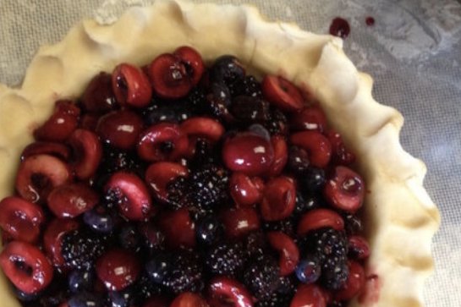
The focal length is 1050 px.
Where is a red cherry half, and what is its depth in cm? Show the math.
Pixel: (25, 266)
Endpoints: (5, 246), (46, 286)
Span in the image = √((46 − 5)² + (286 − 246)²) = 57 px
Actual span ≈ 2.7 cm
Depth = focal length × actual span / span in the image = 1050 × 2.7 / 57 = 49.7 cm
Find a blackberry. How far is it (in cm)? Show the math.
Pixel: (262, 276)
Endpoints: (259, 298), (265, 254)
Span in the image = √((265 − 259)² + (298 − 254)²) = 44 px
Actual span ≈ 2.0 cm
Depth = focal length × actual span / span in the image = 1050 × 2.0 / 44 = 47.7 cm
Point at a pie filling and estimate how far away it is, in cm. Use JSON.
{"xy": [185, 239], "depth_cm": 48.7}
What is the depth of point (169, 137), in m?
0.491
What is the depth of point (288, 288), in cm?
49.4
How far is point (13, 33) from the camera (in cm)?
58.2
